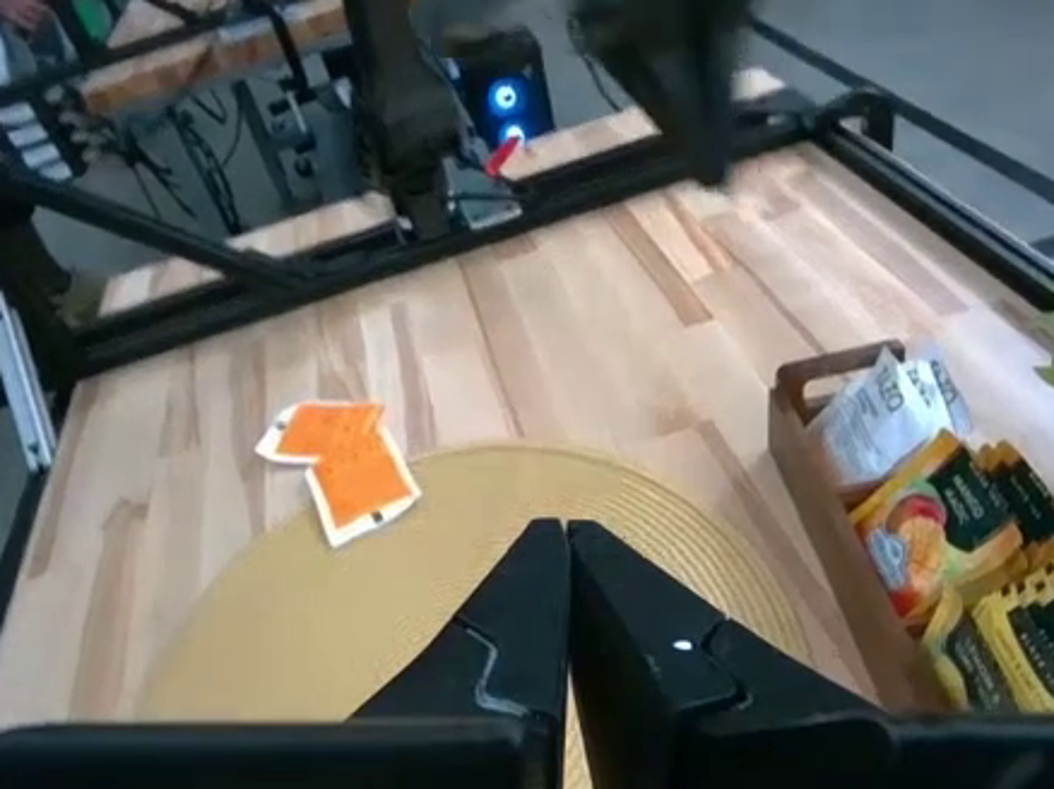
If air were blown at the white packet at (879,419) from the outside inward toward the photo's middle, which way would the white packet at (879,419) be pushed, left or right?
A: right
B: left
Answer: B
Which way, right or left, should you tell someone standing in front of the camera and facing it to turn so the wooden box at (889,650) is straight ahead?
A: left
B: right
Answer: A
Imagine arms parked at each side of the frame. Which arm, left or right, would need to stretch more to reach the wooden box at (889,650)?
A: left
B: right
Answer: A
